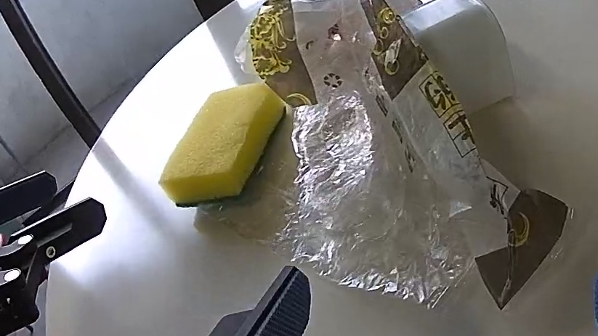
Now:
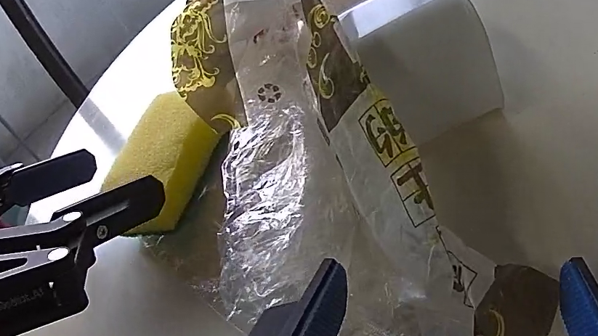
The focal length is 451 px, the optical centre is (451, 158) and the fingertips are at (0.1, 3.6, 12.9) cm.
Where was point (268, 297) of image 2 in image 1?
[334, 231]
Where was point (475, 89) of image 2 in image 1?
[496, 79]
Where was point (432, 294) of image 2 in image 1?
[475, 206]
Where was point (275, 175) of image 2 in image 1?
[341, 139]
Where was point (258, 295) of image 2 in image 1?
[324, 231]
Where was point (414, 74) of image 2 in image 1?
[452, 64]
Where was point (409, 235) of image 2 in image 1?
[456, 166]
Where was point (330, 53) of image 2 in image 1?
[396, 41]
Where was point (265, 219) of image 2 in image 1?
[334, 171]
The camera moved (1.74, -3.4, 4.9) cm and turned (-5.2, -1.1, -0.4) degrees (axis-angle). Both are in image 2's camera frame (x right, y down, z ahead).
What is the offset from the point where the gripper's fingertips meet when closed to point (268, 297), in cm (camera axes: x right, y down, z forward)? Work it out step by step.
Same point in image 1: (334, 231)
Lens distortion: too large to triangulate
Estimated depth ≈ 13.9 cm
Right of the camera ≈ -6.3 cm
Down from the camera ≈ 4.7 cm
From the fingertips = (right, down, depth) - fingertips = (-6.3, 4.7, 13.9) - (0.1, 3.6, 12.9) = (-6.4, 1.1, 1.0) cm
Between the fingers? no
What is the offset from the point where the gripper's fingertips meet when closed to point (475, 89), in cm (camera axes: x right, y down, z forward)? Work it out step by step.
Same point in image 1: (496, 79)
Lens distortion: small
Corrected for the turn = (496, 79) rotated by (5.2, 1.1, 0.4) degrees = (506, 36)
Parallax in y = 36 - 89 = -53 px
Pixels from centre = 36 - 158 = -122 px
Depth = (focal length × move down - pixels from centre × move ahead) / parallax = (451 × (-3.4) - (-122) × 4.9) / (-53) = (-1533.4 - (-597.8)) / (-53) = -935.6 / (-53) = 17.7 cm
Right of the camera = (x - centre x) × depth / focal length = (475 - 451) × 17.7 / 451 = 0.9 cm
Down from the camera = (y - centre y) × depth / focal length = (89 - 158) × 17.7 / 451 = -2.7 cm
From the fingertips = (right, down, depth) - fingertips = (0.9, -2.7, 17.7) - (0.1, 3.6, 12.9) = (0.8, -6.3, 4.8) cm
Between the fingers? no
